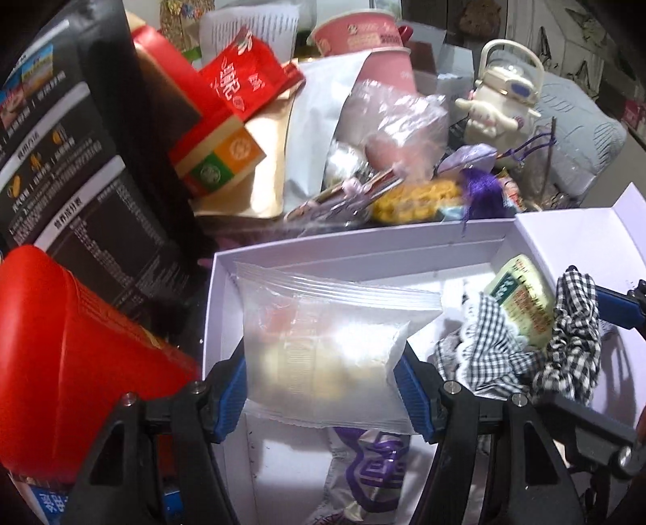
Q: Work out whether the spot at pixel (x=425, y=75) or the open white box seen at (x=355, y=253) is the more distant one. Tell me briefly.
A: The more distant is the spot at pixel (x=425, y=75).
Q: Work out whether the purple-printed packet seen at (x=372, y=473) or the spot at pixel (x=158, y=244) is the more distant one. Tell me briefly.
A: The more distant is the spot at pixel (x=158, y=244).
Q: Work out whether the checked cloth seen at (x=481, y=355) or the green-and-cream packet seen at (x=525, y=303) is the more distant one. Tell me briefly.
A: The more distant is the green-and-cream packet.
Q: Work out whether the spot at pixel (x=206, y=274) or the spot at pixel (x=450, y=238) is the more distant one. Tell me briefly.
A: The more distant is the spot at pixel (x=206, y=274).
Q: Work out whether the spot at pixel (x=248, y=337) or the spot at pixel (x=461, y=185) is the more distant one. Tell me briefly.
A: The more distant is the spot at pixel (x=461, y=185).
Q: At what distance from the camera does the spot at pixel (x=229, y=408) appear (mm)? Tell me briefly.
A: That's 71 mm.
